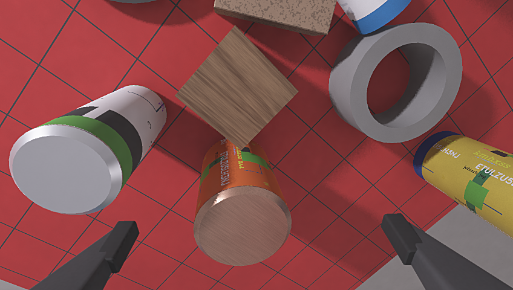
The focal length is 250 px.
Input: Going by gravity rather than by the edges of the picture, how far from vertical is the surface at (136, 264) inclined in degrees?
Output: 90
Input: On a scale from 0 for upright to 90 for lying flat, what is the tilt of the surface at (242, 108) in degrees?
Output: 90
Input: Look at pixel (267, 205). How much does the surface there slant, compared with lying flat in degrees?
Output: 0
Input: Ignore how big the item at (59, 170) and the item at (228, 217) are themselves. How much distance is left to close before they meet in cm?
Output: 5.1
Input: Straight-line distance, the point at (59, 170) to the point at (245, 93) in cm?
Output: 13.1
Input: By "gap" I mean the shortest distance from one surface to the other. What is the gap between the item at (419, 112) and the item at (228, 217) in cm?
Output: 8.9
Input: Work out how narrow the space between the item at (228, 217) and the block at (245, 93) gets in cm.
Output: 0.5
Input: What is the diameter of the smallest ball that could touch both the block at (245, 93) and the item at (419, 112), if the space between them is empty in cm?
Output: 4.9
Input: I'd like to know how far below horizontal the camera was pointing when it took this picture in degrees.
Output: 67
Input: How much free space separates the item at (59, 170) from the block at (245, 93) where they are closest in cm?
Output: 2.5
